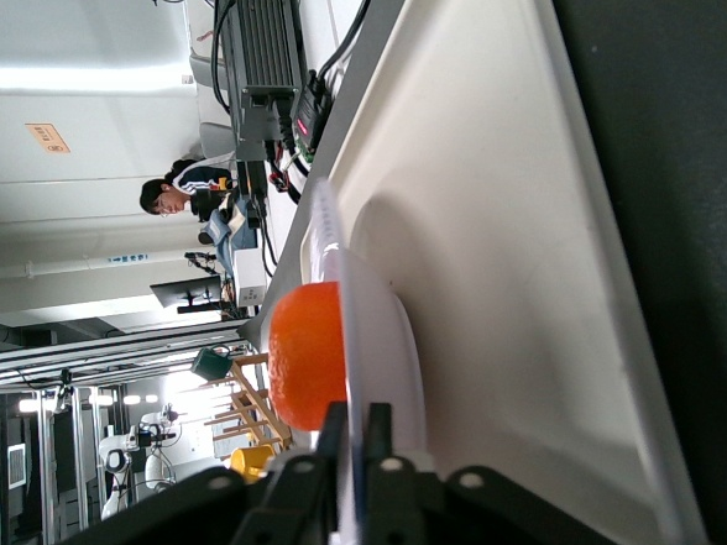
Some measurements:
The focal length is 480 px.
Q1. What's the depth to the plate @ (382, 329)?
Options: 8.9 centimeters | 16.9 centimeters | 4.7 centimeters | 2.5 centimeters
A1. 16.9 centimeters

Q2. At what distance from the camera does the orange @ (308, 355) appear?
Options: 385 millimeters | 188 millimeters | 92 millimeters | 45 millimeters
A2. 188 millimeters

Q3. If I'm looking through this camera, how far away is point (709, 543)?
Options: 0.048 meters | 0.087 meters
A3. 0.087 meters

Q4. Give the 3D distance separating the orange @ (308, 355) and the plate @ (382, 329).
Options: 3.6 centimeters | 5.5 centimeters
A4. 3.6 centimeters

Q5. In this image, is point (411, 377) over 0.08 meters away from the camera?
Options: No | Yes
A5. Yes

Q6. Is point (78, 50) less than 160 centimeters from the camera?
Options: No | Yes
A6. No

